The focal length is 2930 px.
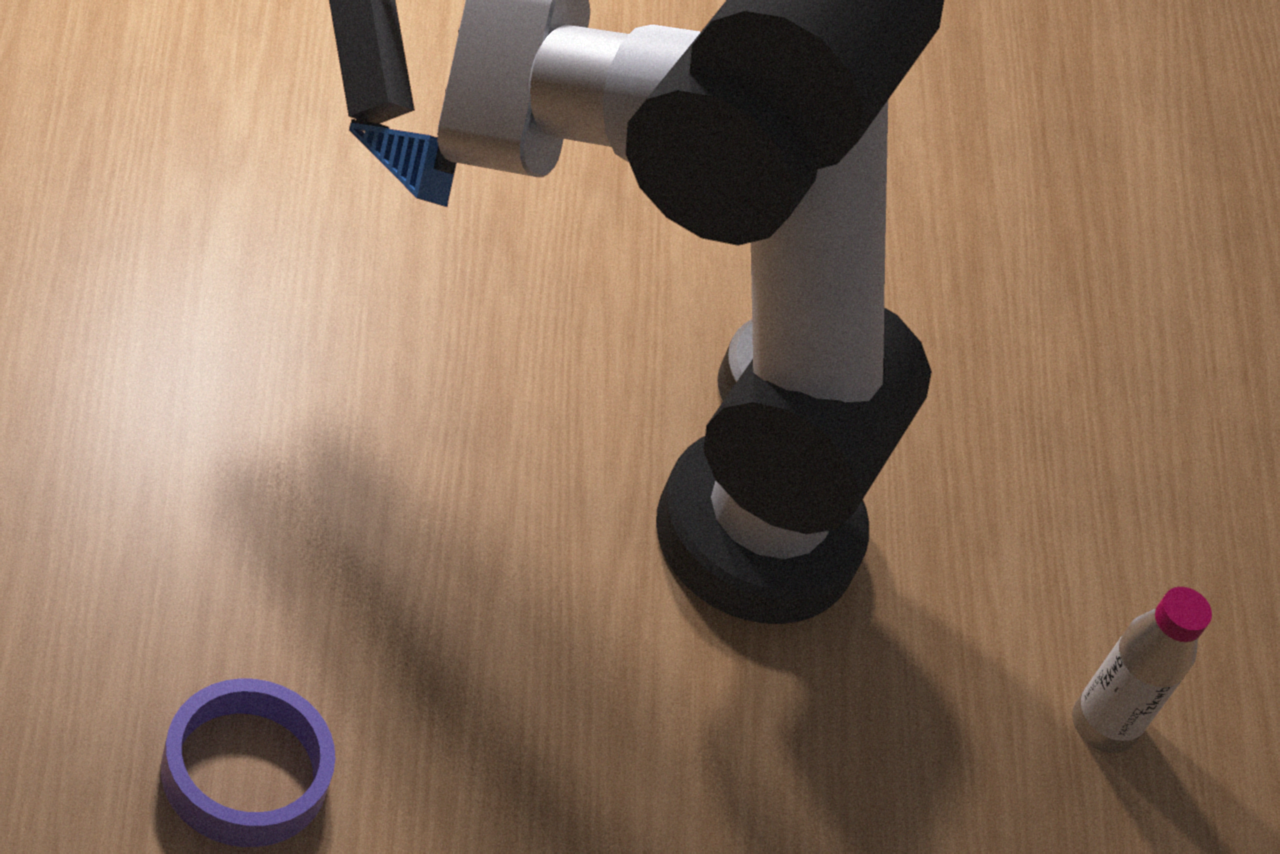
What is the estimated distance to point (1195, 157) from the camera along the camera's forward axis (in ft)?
6.917

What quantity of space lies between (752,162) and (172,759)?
0.449m

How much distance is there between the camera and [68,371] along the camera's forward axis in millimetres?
1746

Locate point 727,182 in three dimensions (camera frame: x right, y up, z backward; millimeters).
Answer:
(45, 126, -1516)

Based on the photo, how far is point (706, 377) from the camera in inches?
73.56

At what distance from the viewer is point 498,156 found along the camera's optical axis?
1.607 metres

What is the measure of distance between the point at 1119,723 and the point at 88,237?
0.695 metres

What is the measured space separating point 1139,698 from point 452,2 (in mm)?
683

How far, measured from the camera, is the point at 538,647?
5.617 ft

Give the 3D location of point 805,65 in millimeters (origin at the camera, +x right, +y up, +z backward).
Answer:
(82, 180, -1459)

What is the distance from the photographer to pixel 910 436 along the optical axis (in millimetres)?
1882

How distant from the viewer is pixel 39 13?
191.2 cm

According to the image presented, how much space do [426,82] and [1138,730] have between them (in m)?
0.639

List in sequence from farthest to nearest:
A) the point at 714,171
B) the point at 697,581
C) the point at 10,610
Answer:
the point at 697,581 → the point at 10,610 → the point at 714,171

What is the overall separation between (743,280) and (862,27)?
1.562ft

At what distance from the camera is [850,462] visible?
1635mm

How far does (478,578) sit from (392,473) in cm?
8.7

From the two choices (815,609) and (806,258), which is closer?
(806,258)

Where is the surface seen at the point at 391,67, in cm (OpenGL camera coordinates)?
(-14.1, 20.4, -166.4)

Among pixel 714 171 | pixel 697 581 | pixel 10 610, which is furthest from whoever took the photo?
pixel 697 581

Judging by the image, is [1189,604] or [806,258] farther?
[1189,604]

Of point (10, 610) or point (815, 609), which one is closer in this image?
point (10, 610)

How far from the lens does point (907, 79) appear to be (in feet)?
6.829
